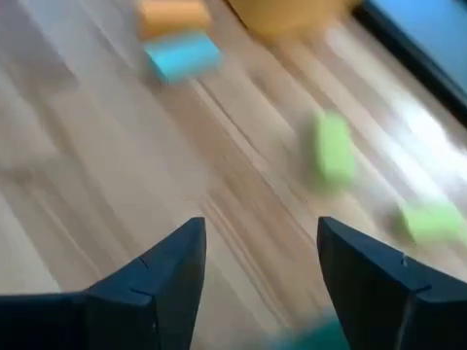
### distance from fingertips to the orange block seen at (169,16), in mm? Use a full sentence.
The gap from the gripper tips to the orange block seen at (169,16) is around 240mm.

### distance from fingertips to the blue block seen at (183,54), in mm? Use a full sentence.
The gap from the gripper tips to the blue block seen at (183,54) is around 219mm.

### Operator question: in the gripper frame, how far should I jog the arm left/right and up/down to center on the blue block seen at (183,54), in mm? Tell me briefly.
Move 57mm to the left and 58mm up.

